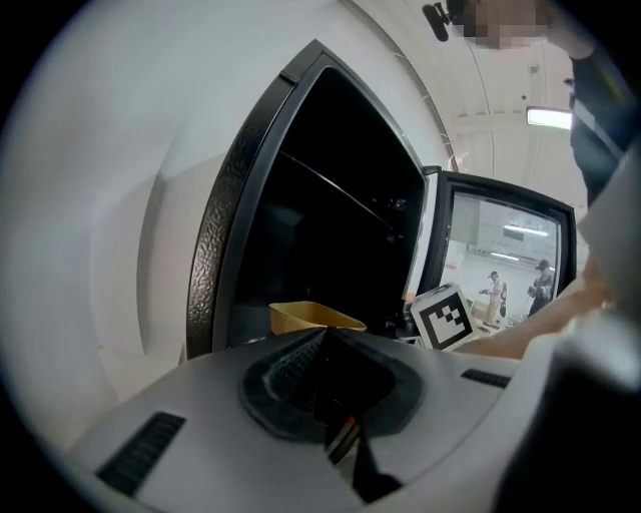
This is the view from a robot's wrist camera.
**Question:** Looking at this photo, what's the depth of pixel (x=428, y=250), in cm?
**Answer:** ~28 centimetres

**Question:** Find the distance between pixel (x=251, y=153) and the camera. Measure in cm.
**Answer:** ~9 centimetres

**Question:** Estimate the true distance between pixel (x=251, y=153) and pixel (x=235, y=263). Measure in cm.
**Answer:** ~8 centimetres

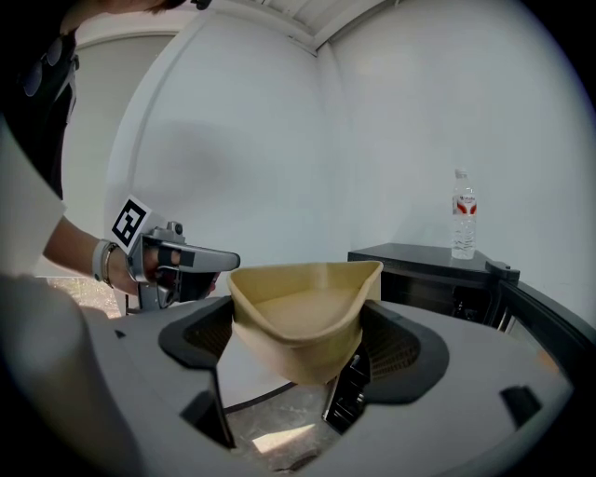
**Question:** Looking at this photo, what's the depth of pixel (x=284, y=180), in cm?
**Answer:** ~62 centimetres

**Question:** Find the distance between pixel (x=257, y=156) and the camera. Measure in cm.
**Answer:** ~54 centimetres

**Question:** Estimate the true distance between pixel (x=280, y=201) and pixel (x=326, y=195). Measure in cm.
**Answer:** ~29 centimetres

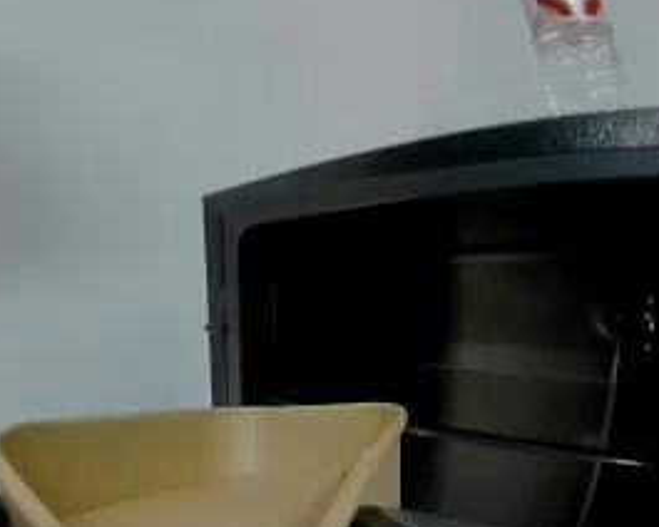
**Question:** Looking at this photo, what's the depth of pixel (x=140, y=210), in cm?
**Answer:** ~59 centimetres

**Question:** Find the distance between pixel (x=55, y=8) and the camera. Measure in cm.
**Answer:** ~48 centimetres

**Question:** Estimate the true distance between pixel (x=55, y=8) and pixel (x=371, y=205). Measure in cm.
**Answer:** ~65 centimetres

